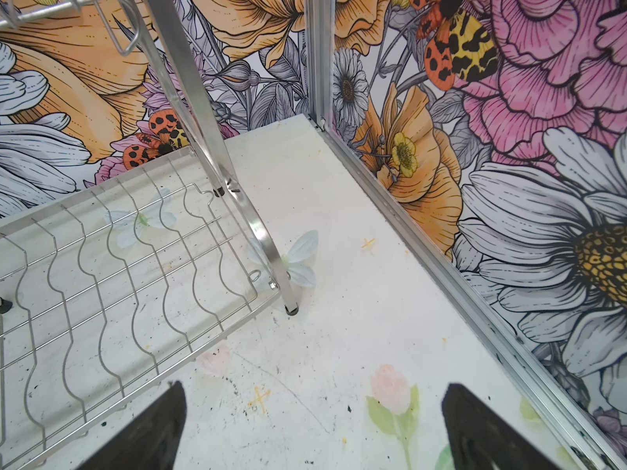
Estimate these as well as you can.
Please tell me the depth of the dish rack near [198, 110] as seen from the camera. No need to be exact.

Approximately 18 centimetres.

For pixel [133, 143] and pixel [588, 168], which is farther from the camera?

Pixel [133, 143].

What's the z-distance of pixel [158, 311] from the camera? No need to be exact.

Approximately 33 centimetres.

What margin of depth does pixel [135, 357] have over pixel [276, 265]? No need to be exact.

Approximately 7 centimetres.

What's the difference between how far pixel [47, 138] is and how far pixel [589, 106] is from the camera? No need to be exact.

Approximately 19 centimetres.

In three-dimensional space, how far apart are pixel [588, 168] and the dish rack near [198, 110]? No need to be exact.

Approximately 31 centimetres.

